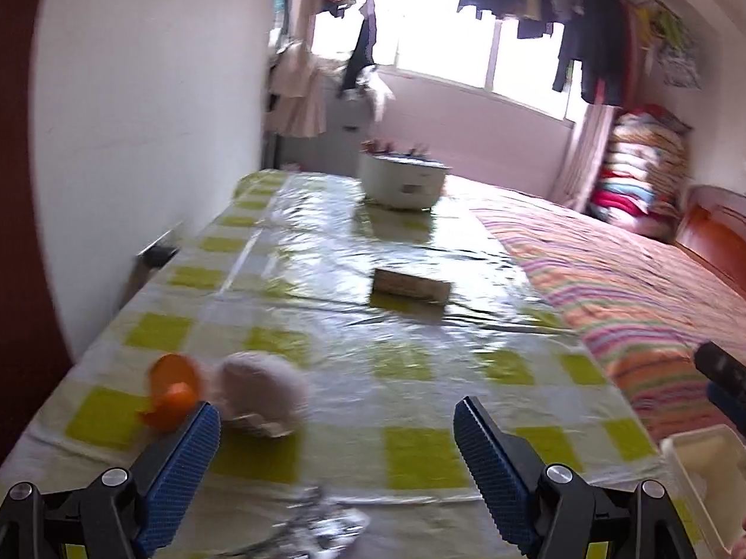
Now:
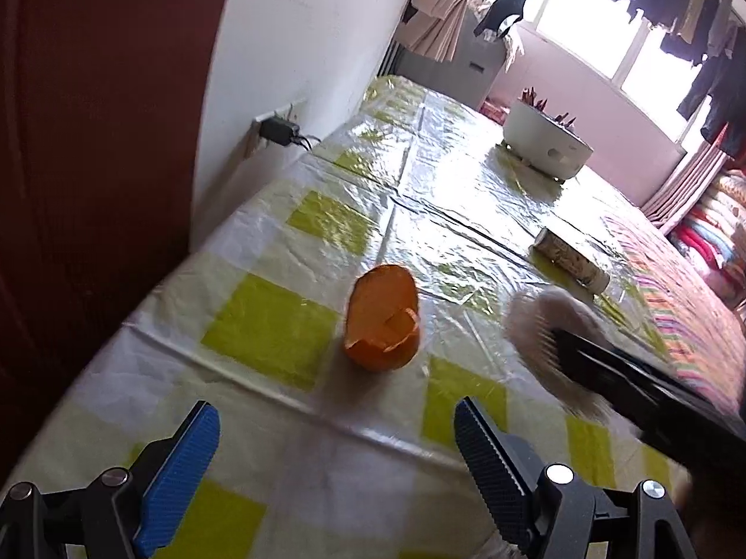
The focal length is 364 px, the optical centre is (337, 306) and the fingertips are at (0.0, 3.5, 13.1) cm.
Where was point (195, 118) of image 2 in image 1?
[41, 290]
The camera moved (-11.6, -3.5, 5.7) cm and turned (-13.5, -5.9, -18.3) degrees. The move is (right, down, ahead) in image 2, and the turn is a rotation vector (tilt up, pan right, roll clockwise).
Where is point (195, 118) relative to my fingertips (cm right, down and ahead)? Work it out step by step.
In image 1: (41, 290)
Lens distortion: too large to triangulate
Estimated depth ≈ 18.7 cm
Right of the camera ≈ -8.6 cm
Down from the camera ≈ -11.4 cm
Offset = (right, down, depth) − fingertips = (-8.6, -11.4, 18.7) − (0.0, 3.5, 13.1) = (-8.6, -14.9, 5.6) cm
Between the fingers? no
